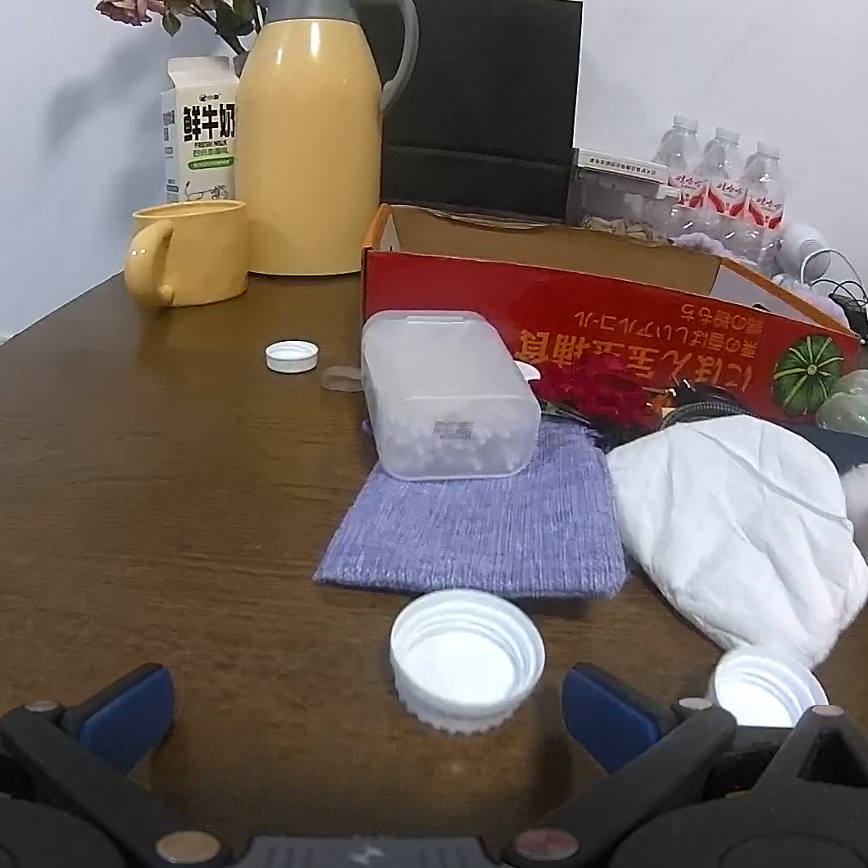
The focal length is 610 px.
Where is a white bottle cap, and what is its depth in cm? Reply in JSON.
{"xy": [465, 659], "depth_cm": 15.5}
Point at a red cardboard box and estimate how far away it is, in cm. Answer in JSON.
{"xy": [603, 322], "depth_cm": 31.4}
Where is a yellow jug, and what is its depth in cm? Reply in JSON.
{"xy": [311, 126], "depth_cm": 45.2}
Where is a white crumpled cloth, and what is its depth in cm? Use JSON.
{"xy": [738, 524], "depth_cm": 18.5}
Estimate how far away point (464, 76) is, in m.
0.533
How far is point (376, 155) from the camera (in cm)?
50.1
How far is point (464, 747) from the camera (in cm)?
15.1
